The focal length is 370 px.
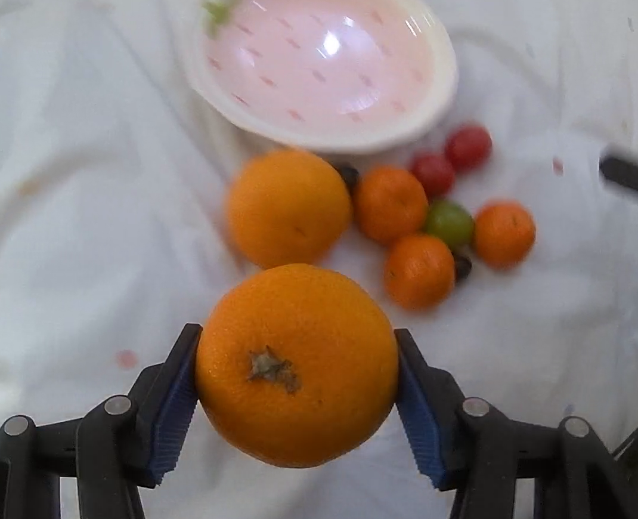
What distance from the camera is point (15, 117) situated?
22.6 centimetres

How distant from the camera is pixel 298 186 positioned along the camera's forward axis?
0.759ft

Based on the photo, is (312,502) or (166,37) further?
(166,37)

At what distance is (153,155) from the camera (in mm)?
247

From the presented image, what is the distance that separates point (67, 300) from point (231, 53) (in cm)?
23.8

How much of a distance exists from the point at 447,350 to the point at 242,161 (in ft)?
0.66

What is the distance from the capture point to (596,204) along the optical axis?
0.29 metres

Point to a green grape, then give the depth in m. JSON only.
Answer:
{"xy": [449, 221], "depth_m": 0.265}

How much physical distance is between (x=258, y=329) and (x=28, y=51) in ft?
1.26

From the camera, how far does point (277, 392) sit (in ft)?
0.27

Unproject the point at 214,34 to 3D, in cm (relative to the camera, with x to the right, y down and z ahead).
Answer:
(-9.4, -20.6, 28.2)

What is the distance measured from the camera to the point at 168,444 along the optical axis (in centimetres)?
7.2

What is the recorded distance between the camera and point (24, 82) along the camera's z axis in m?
0.23

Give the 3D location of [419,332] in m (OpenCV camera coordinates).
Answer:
(0.071, 0.052, 0.251)

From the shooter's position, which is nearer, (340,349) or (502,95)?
(340,349)

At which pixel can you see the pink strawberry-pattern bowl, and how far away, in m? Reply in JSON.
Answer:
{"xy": [436, 43], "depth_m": 0.298}

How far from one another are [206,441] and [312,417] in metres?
0.17

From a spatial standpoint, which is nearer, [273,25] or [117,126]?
[117,126]

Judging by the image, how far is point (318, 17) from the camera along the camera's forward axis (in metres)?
0.30
